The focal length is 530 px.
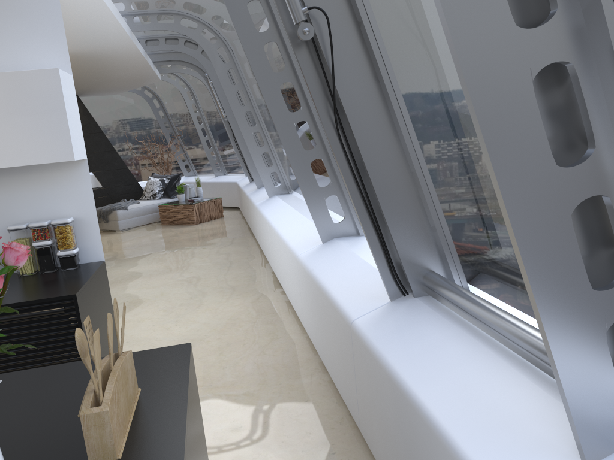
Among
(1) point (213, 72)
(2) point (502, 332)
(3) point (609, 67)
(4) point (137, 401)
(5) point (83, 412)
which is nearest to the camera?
(3) point (609, 67)

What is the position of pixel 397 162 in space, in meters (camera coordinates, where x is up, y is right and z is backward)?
(0.30, 0.40, -2.37)

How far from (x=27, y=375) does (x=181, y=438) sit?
2.52 feet

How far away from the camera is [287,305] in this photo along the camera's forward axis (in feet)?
16.1

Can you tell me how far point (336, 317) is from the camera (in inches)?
112

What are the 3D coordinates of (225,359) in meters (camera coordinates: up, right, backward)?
(-0.93, -0.59, -3.83)

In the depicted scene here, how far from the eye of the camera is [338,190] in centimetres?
400

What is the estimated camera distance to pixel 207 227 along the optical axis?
9.89 m

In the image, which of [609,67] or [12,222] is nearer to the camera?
[609,67]

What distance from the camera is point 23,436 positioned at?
4.43 feet

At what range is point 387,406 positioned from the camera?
211 centimetres

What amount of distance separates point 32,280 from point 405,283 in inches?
84.8

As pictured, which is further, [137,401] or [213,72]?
[213,72]

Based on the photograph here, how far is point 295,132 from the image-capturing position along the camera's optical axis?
153 inches

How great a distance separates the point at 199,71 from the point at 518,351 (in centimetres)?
922

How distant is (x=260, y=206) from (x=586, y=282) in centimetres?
601

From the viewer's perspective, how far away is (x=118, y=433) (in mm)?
1249

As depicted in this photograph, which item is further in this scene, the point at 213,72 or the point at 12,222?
the point at 213,72

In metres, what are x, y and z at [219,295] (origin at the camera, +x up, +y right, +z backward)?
(-0.67, -0.90, -5.45)

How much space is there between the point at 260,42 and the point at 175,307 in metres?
2.71

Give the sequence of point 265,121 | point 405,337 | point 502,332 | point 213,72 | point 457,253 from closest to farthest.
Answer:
point 502,332
point 405,337
point 457,253
point 265,121
point 213,72

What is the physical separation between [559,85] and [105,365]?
4.23 feet

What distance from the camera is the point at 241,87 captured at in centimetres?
713
